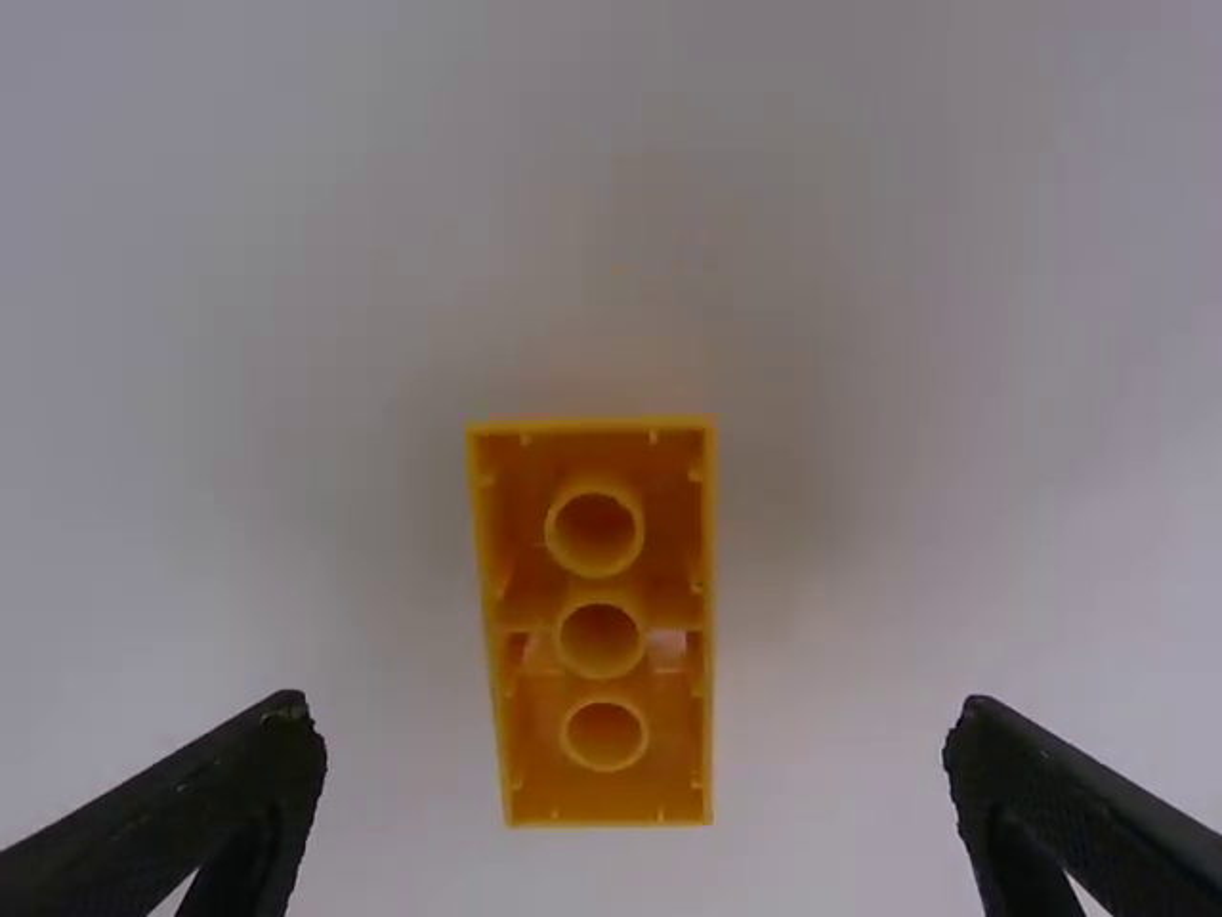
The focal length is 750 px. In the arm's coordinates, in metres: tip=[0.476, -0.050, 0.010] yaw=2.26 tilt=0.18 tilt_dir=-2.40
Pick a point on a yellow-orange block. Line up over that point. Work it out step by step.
Yellow-orange block: at (592, 507)
Where the gripper would land: (631, 695)
Gap right in the image ≈ -0.005 m
Gap up in the image ≈ 0.026 m
Image right, in the arm's axes = (cos(yaw), sin(yaw)) = (cos(2.26), sin(2.26)) = (-0.636, 0.772)
Image up, in the arm's axes = (-sin(yaw), cos(yaw)) = (-0.772, -0.636)
Move = gap right × image right + gap up × image up = -0.005 × (-0.636, 0.772) + 0.026 × (-0.772, -0.636) = (-0.017, -0.020) m
Goal = tip + move = (0.476, -0.050) + (-0.017, -0.020) = (0.459, -0.070) m
Length of the move = √((-0.017)² + (-0.020)²) = 0.026 m
Lined up to begin with (within 0.02 m)? 0.026 ≥ 0.02, so no
